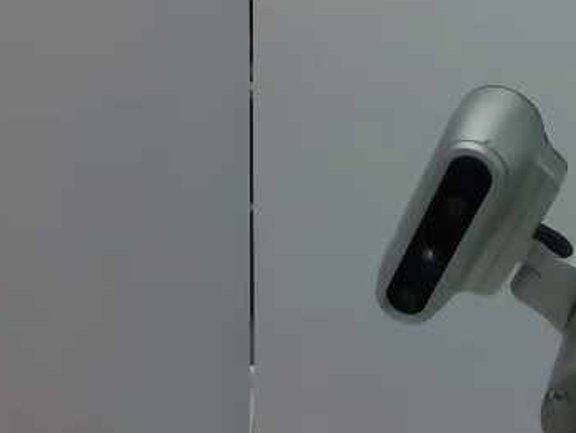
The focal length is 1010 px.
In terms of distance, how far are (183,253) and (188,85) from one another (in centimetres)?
13.0

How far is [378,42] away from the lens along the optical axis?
852 mm

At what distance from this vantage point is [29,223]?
59.0 centimetres

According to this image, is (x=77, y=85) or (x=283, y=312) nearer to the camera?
(x=77, y=85)

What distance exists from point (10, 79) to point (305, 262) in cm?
34.1

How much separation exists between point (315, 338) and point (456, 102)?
8.94 inches

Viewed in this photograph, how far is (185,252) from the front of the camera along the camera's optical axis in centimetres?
76.5

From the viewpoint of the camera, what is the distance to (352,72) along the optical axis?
2.815 ft

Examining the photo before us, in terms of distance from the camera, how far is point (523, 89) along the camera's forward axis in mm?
803

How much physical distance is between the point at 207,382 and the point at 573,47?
0.387 m

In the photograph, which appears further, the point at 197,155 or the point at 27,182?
the point at 197,155

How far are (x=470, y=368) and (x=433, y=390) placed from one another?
0.034 m

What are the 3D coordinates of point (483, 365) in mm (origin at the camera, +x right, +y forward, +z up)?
(152, 790, -116)

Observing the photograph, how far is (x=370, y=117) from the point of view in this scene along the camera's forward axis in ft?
2.780

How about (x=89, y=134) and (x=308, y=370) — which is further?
(x=308, y=370)

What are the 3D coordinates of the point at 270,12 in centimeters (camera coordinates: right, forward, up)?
(-1.6, 89.1, 18.0)

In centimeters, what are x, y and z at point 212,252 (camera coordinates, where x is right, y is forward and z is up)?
(-5.9, 80.6, -2.8)

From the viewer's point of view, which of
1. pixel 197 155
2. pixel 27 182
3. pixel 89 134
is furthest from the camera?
pixel 197 155

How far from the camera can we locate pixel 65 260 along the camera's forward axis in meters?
0.622

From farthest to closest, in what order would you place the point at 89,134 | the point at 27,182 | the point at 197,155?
the point at 197,155, the point at 89,134, the point at 27,182

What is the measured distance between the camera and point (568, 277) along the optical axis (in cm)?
46.8

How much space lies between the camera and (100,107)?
0.669 m

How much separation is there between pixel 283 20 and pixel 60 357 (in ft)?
1.295
